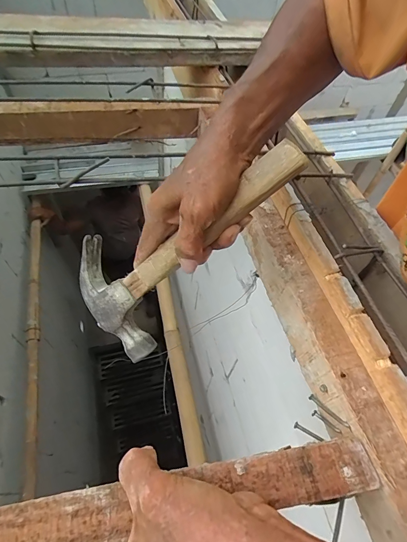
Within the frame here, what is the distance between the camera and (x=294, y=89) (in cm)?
28.4

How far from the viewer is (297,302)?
323 mm

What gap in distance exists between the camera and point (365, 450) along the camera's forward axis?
0.807 ft

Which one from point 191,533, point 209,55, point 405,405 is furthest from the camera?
point 209,55

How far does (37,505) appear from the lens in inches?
8.28

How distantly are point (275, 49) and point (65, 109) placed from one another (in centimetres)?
37.3

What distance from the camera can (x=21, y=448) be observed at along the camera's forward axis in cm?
126.3

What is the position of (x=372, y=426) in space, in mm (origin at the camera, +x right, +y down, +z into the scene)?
(141, 130, 259)

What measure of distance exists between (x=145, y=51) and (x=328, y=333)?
1.844 ft

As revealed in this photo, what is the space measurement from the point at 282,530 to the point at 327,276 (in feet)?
0.727

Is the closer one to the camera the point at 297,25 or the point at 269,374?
the point at 297,25

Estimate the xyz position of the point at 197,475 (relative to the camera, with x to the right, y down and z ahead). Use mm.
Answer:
(-5, 150, 227)

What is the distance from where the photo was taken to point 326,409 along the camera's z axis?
0.977 feet

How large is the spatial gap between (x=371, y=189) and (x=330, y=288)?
266.4 centimetres

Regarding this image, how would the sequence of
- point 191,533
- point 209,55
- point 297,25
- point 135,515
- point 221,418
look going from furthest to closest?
point 221,418 → point 209,55 → point 297,25 → point 135,515 → point 191,533

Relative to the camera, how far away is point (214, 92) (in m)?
0.570

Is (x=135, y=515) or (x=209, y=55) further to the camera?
(x=209, y=55)

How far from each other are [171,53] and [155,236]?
0.458 meters

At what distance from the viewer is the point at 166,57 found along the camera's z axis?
0.563 metres

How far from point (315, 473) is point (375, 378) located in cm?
9.9

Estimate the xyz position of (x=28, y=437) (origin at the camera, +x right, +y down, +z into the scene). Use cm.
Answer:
(-70.6, 67.4, 124.4)

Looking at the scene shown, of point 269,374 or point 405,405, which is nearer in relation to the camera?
point 405,405

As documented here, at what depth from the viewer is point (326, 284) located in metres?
0.324
